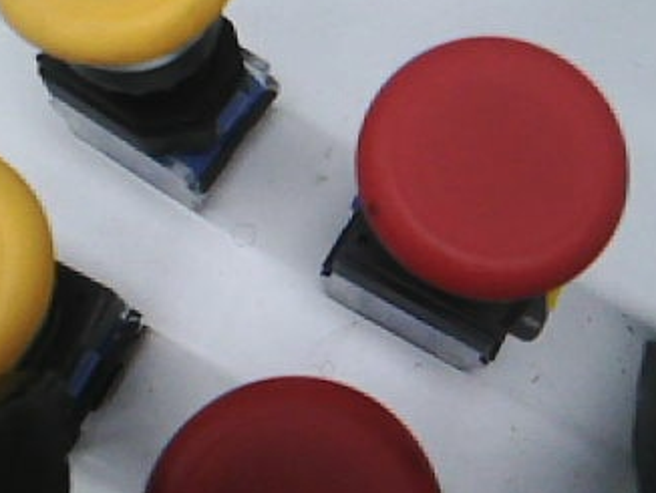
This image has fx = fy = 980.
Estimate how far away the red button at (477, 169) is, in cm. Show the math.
Actual span: about 3.7 cm
Endpoints: (357, 169), (626, 169)
Apparent span = 626 - 357 = 269 px
Distance from the camera = focal length * actual span / apparent span = 980 * 3.7 / 269 = 13.5 cm
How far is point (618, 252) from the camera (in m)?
0.212
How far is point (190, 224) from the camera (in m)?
0.208
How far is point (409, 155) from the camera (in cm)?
13.5
